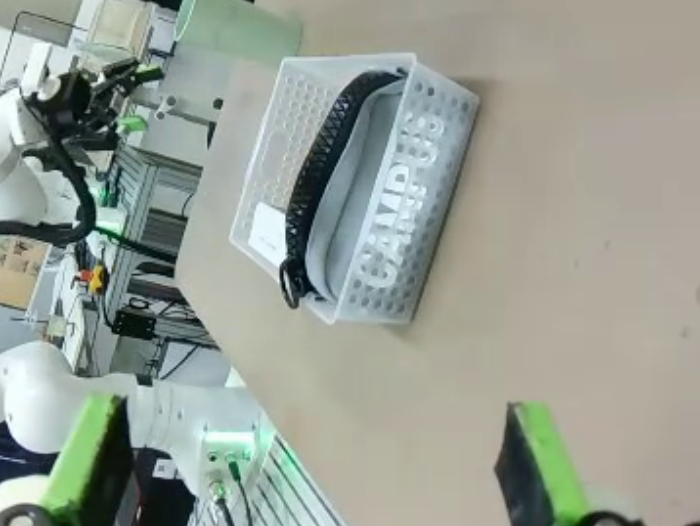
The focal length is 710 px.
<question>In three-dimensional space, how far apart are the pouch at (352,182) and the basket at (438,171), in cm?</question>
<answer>About 7.1cm</answer>
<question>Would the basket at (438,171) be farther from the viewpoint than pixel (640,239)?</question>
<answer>Yep</answer>
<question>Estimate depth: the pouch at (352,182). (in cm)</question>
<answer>About 57.4cm</answer>
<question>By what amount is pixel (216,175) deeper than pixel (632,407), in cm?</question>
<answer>About 76.3cm</answer>
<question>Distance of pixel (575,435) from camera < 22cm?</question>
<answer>Nope</answer>
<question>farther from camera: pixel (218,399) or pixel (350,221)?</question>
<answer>Pixel (218,399)</answer>
